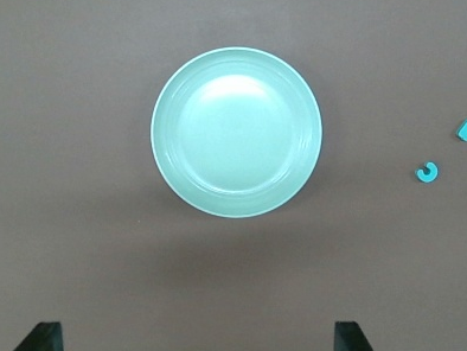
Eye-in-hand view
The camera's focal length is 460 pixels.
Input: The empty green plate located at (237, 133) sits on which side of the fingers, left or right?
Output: right
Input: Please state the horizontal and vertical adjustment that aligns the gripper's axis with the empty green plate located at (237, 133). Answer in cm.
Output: right: 2.0 cm, up: 5.8 cm
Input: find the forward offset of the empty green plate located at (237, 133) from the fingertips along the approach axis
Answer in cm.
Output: 39.0 cm
